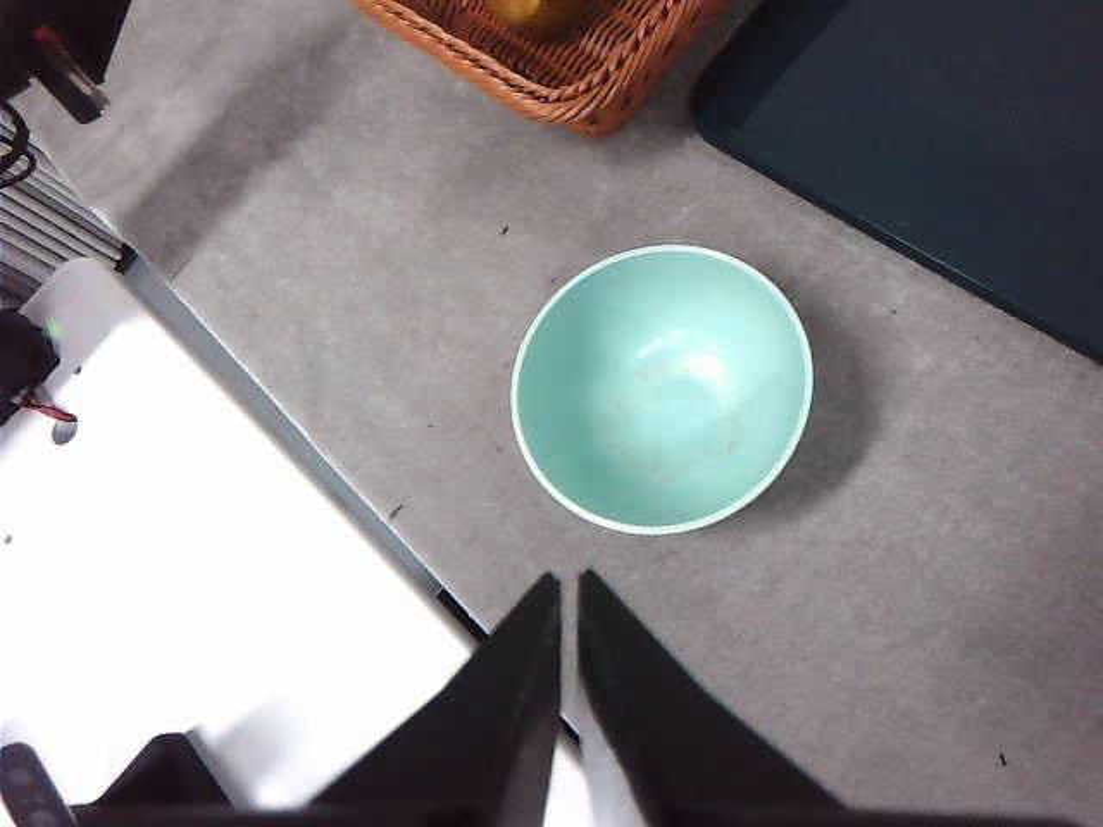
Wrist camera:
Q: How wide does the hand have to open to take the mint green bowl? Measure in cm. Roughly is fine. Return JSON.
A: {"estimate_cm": 12}
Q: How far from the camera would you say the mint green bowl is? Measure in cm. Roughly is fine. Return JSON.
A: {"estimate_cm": 36}
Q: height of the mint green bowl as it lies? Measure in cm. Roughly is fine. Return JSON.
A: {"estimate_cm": 5}
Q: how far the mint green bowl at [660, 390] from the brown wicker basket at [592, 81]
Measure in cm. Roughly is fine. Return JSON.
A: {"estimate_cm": 14}
